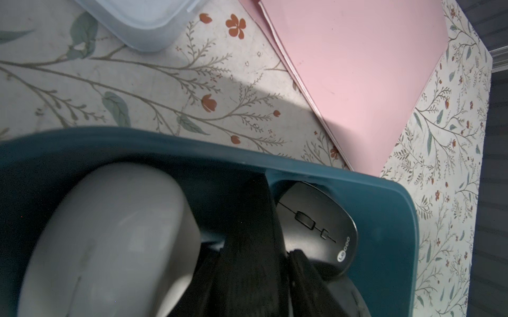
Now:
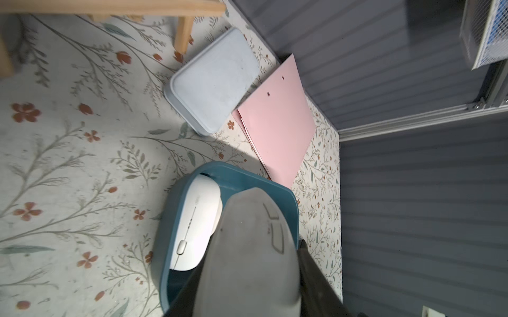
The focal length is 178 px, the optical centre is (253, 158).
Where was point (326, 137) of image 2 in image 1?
[468, 62]
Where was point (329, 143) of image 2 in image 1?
[472, 76]
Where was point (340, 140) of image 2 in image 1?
[495, 70]
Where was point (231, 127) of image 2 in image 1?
[237, 34]
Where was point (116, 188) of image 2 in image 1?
out of view
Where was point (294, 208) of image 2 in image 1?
[401, 230]
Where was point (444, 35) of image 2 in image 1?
out of view
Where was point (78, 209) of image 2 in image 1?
out of view
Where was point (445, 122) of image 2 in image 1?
out of view
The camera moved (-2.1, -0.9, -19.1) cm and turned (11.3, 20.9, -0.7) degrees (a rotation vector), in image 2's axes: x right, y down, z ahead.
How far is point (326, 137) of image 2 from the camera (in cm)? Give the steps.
Same point in image 1: (468, 62)
Lens distortion: small, but non-square pixels can throw off triangulation
Depth by eye ≈ 68.5 cm
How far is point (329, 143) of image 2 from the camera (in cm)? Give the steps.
Same point in image 1: (472, 76)
Lens distortion: small
Without the rotation = (472, 76) rotated by (-11.3, -20.9, 0.7) degrees = (350, 133)
Disparity in x = 350 - 329 = 21 px
Pixels from centre = 350 - 253 = 97 px
Depth = (focal length * move right - pixels from centre * move ahead) / disparity = (178 * (-2.1) - 97 * (-19.1)) / 21 = (-373.8 - (-1852.7)) / 21 = 1478.9 / 21 = 70.4 cm
